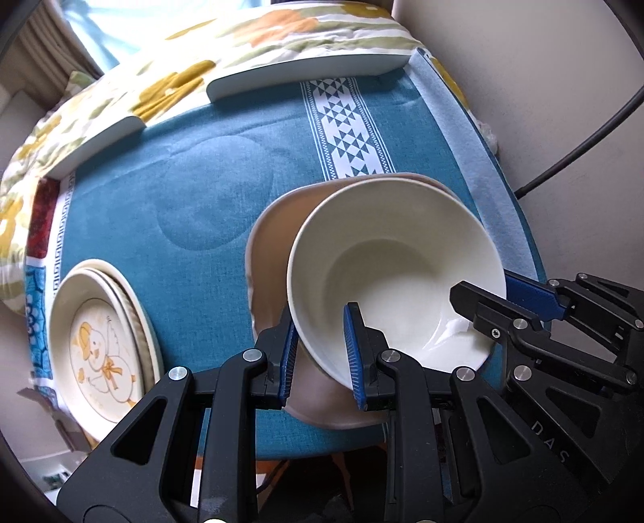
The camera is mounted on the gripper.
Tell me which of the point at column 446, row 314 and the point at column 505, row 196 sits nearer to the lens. point at column 446, row 314
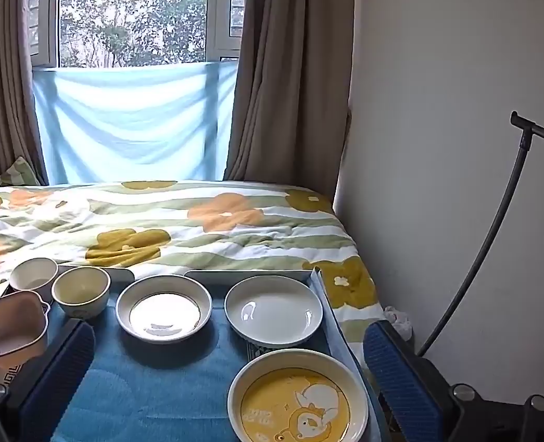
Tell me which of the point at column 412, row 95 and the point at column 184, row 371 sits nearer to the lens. point at column 184, row 371
